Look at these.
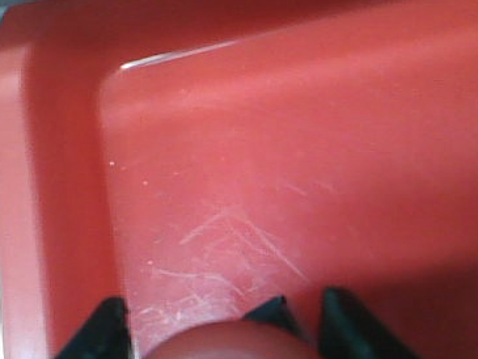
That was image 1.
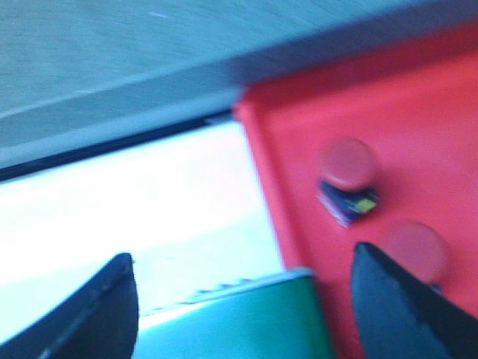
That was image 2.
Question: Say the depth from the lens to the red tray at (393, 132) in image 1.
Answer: About 0.191m

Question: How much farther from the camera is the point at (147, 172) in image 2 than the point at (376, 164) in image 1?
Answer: 0.216m

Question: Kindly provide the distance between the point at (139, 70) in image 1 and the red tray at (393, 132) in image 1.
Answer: About 0.079m

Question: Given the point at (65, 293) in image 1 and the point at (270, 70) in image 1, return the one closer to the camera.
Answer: The point at (65, 293) in image 1

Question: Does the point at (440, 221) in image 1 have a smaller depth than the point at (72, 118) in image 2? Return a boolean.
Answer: True

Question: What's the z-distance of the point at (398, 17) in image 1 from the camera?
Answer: About 0.194m

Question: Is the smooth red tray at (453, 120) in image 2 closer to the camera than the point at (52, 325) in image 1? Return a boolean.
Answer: False

